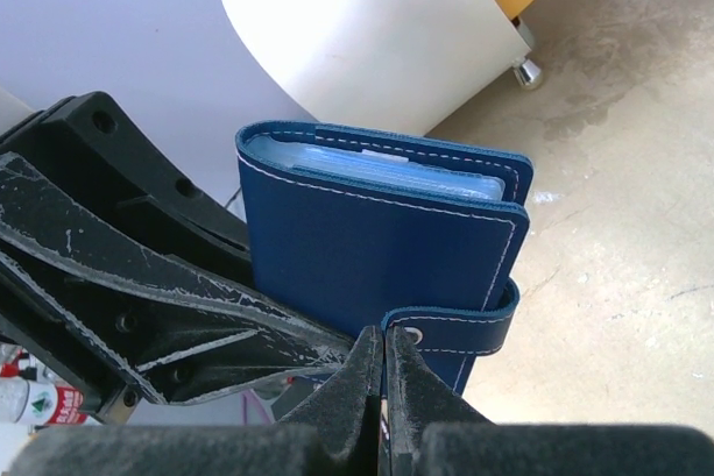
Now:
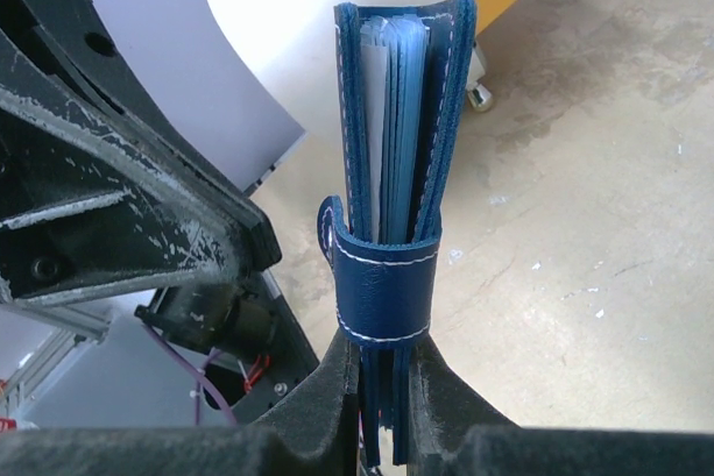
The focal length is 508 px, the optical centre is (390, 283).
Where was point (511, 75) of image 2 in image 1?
[565, 43]
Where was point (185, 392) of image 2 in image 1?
hidden
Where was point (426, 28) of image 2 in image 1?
moved
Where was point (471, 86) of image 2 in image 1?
[517, 63]
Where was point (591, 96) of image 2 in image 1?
[657, 73]
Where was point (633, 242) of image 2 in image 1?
[695, 260]
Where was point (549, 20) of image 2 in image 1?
out of view
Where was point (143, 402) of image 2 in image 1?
hidden
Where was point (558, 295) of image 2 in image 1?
[605, 314]
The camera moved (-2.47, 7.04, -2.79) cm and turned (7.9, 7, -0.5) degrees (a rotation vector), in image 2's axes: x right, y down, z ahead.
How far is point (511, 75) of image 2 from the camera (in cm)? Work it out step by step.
Match in image 1: (565, 43)
Lens distortion: small
Corrected for the turn = (565, 43) rotated by (-7.9, -7, 0.5) degrees = (493, 131)
Shift in y = 131 − 75 = 56 px
Pixels from centre = 131 − 283 = -152 px
Depth = (focal length × move down − pixels from centre × move ahead) ÷ shift = (508 × 7.04 − (-152) × (-2.79)) ÷ 56 = (3576.32 − 424.08) ÷ 56 = 3152.24 ÷ 56 = 56.3 cm
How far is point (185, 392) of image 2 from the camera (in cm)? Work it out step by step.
Match in image 1: hidden, so can't triangulate
Estimated depth ≈ 63.9 cm
